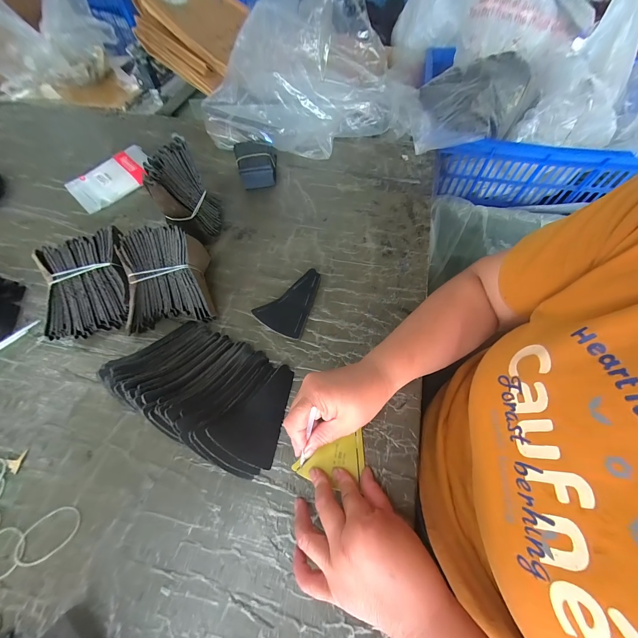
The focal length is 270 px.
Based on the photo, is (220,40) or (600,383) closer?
(600,383)

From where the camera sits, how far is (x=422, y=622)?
211 millimetres

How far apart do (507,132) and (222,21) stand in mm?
831

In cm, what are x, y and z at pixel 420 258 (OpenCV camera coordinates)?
(17.2, -10.2, 46.6)

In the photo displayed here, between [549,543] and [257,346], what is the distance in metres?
0.345

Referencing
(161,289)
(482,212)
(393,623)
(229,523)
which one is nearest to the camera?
(393,623)

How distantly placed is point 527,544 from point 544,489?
3.8 centimetres

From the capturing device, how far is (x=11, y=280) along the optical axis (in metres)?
0.462

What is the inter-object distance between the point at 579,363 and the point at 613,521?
93 mm

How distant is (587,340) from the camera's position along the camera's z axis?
7.54 inches

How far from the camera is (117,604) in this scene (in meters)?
0.275

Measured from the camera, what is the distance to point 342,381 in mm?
279

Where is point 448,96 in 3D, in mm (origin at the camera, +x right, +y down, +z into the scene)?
(283, -488, 600)

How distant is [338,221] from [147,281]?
0.337 meters

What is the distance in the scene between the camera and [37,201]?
560mm

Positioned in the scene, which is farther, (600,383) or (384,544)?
(384,544)

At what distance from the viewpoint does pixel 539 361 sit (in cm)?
21.7

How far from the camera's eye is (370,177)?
0.577 meters

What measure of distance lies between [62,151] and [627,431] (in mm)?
1005

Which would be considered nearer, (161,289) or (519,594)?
(519,594)

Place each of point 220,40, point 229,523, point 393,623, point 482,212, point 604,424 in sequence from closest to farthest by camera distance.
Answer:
point 604,424
point 393,623
point 229,523
point 482,212
point 220,40

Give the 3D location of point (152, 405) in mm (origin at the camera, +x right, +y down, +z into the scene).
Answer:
(-188, 97, 310)

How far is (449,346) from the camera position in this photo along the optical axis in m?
0.325
